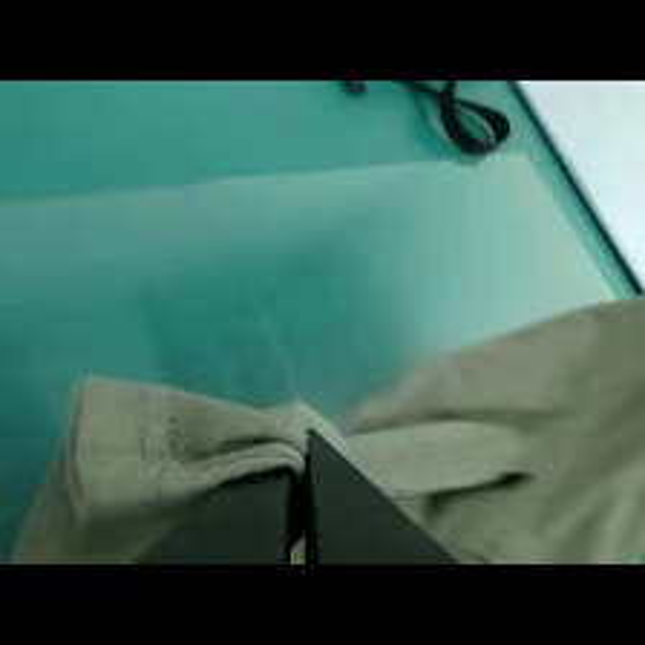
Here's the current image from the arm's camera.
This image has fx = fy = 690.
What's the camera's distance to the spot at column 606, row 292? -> 35.8 inches
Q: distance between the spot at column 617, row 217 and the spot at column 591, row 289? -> 7.5 inches
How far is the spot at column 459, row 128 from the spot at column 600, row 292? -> 11.1 inches
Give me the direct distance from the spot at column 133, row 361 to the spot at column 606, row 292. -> 26.1 inches
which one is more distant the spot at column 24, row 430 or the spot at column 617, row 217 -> The spot at column 617, row 217
